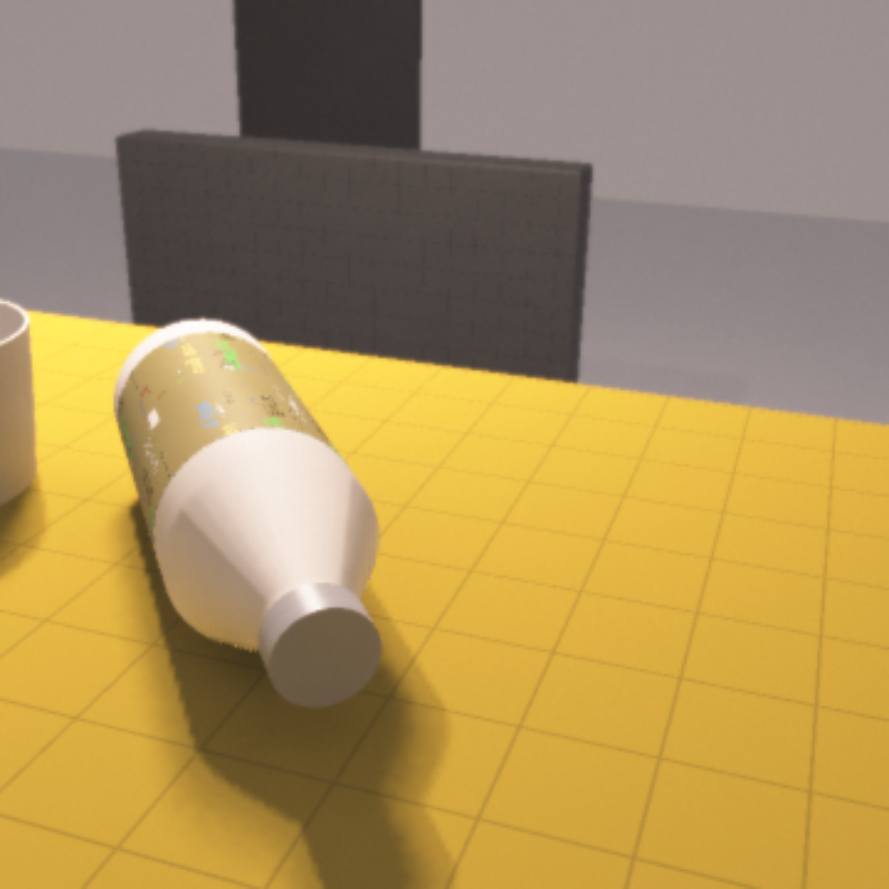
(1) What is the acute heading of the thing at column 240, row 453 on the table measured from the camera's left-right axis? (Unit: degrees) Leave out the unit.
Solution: 69
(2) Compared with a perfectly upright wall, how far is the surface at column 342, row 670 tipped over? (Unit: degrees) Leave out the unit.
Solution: 0
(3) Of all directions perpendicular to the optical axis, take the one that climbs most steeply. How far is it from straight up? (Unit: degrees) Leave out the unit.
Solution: 23
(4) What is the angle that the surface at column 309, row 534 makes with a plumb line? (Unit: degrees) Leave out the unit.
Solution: 59
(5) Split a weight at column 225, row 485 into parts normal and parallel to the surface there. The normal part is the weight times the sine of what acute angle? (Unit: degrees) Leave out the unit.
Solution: 52
